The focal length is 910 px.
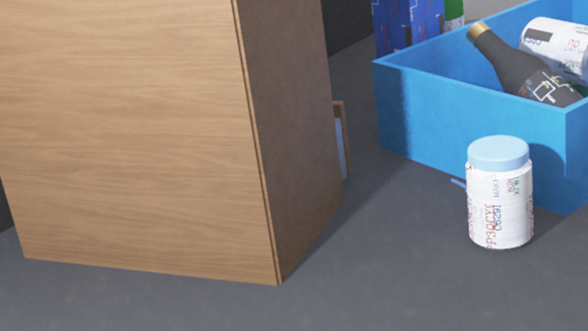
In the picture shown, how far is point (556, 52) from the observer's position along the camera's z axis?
3.775 ft

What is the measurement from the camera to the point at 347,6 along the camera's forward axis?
1.587 metres

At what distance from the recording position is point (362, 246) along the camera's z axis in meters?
0.972

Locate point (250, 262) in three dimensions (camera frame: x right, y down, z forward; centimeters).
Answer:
(-4.4, 9.9, 92.2)

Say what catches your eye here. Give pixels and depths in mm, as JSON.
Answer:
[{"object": "can", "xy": [572, 50], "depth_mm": 1132}, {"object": "jar", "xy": [500, 192], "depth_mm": 891}]

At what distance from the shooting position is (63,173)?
3.177 ft

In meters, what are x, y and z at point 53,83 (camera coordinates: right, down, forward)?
(-0.242, -0.083, 0.919)

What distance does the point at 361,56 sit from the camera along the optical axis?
155.2 cm

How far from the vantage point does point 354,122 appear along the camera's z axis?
1288mm

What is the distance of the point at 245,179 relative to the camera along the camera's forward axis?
2.883 ft

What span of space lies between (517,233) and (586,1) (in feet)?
1.829

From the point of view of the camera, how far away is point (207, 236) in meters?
0.929

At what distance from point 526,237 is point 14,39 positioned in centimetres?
55.4

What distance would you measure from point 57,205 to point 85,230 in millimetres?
41

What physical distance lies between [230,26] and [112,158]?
0.698ft
